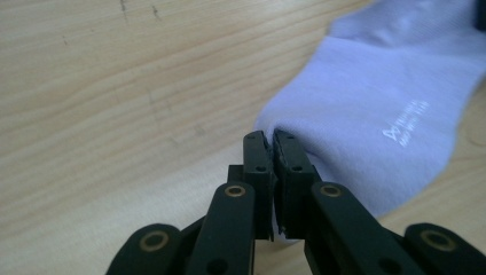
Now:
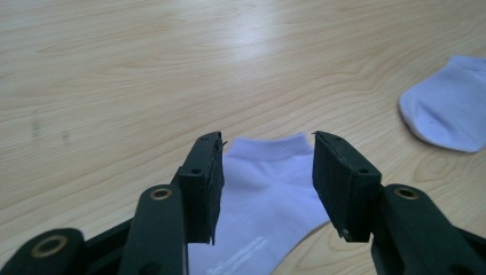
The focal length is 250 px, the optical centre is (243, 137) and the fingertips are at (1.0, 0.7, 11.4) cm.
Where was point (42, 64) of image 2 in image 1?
out of view
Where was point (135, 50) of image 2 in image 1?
out of view
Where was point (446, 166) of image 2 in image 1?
out of view
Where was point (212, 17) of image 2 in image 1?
out of view
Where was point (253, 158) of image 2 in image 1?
[362, 32]
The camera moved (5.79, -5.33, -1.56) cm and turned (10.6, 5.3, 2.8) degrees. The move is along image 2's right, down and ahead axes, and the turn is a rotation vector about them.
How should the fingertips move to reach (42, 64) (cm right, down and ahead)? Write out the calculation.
Same point in image 1: out of view, so can't triangulate
Depth ~ 24.1 cm
Right of the camera ~ -19.6 cm
Down from the camera ~ -7.1 cm
Offset = (right, down, depth) - fingertips = (-19.6, -7.1, 24.1) - (1.0, 0.7, 11.4) = (-20.6, -7.8, 12.7) cm
If I closed now, would that point be between the fingertips? no
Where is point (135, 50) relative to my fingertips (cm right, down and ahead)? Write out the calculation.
Same point in image 1: out of view, so can't triangulate
Depth ~ 26.3 cm
Right of the camera = (x - centre x) * depth / focal length = (135 - 243) * 26.3 / 250 = -11.4 cm
Down from the camera = (y - centre y) * depth / focal length = (50 - 137) * 26.3 / 250 = -9.2 cm
Offset = (right, down, depth) - fingertips = (-11.4, -9.2, 26.3) - (1.0, 0.7, 11.4) = (-12.4, -9.9, 14.9) cm
If I closed now, would that point be between the fingertips? no
